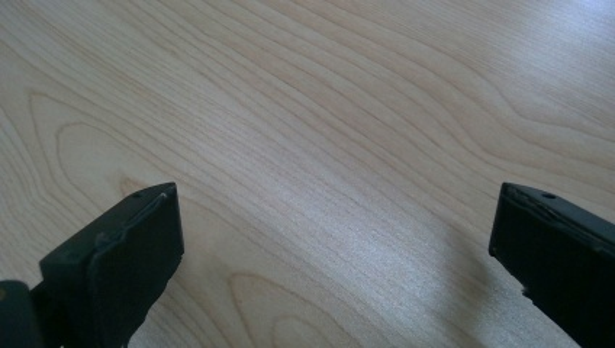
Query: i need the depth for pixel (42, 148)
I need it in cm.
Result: Around 13 cm
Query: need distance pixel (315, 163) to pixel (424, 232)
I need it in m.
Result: Around 0.05 m
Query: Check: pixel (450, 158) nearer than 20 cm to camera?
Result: Yes
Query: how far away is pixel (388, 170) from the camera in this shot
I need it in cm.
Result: Around 12 cm
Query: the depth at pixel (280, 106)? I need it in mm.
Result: Around 134 mm
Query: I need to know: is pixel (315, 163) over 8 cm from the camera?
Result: Yes
